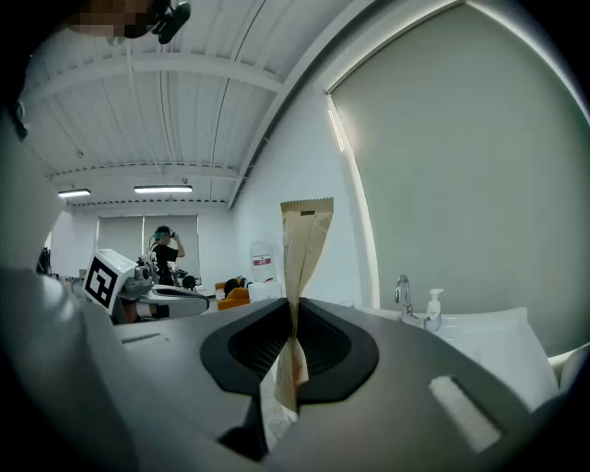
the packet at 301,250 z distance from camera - 11.2 cm.
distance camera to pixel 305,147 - 107.6 cm.
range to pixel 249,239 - 259.0 cm.
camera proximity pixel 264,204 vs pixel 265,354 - Pixel 265,354.
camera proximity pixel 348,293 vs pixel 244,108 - Pixel 348,293.
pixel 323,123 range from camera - 88.1 cm.
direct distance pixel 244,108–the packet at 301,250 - 207.5 cm.
